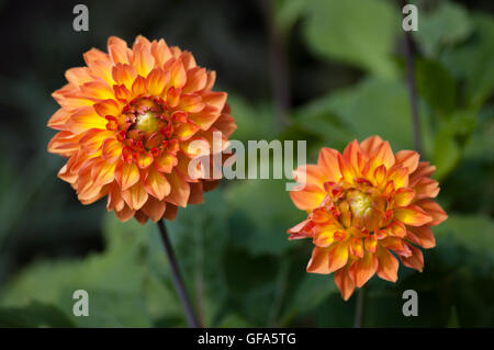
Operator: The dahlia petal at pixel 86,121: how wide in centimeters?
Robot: It measures about 1.4 cm.
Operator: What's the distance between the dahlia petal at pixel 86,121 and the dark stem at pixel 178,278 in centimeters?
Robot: 11.4 cm
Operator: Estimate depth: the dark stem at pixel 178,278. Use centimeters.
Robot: About 49.3 cm from the camera.
